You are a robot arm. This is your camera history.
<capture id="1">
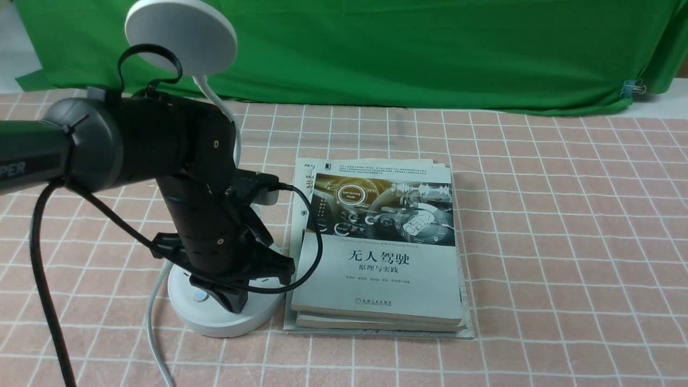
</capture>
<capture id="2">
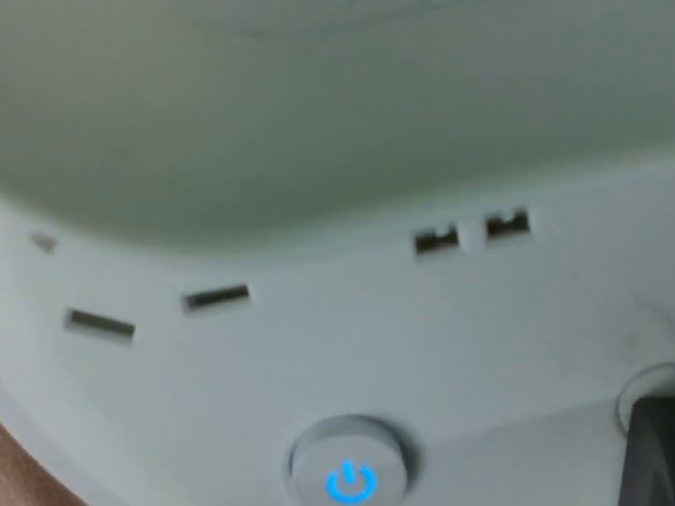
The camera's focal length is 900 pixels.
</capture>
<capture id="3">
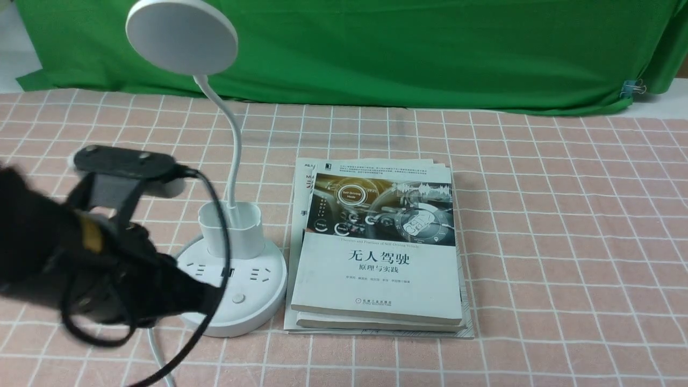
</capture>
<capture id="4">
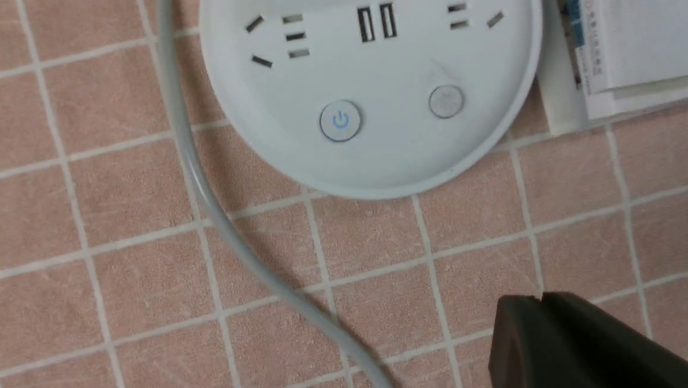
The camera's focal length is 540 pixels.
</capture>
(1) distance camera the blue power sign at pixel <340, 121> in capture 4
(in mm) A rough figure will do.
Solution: Approx. 219 mm.
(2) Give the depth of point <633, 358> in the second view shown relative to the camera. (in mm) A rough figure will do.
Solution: Approx. 118 mm.
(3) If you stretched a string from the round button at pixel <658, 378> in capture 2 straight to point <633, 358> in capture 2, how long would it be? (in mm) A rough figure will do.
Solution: Approx. 5 mm.
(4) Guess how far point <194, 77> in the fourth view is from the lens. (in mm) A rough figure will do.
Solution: Approx. 245 mm.
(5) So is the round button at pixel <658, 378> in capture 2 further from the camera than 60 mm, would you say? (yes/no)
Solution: Yes.
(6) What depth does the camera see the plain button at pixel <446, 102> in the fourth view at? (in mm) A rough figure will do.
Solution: Approx. 226 mm.
